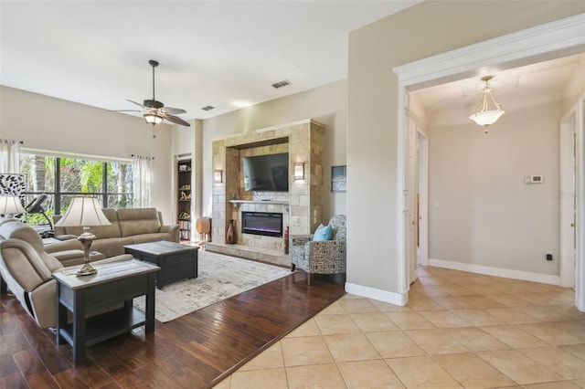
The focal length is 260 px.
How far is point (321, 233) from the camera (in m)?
4.189
